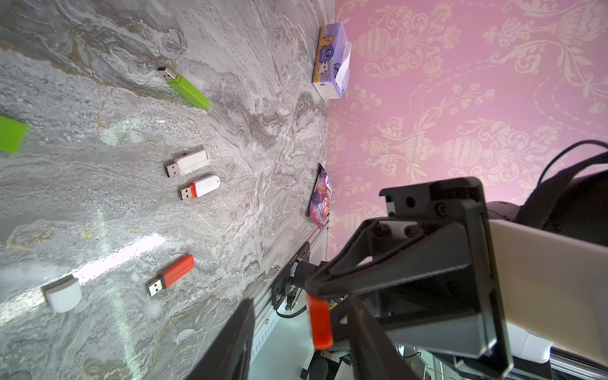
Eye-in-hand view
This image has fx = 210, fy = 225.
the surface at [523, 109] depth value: 0.539 m.
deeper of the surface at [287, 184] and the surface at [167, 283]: The surface at [287, 184].
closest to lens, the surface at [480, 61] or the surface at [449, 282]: The surface at [449, 282].
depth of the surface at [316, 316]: 0.090 m.
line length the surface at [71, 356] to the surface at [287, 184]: 0.372 m.
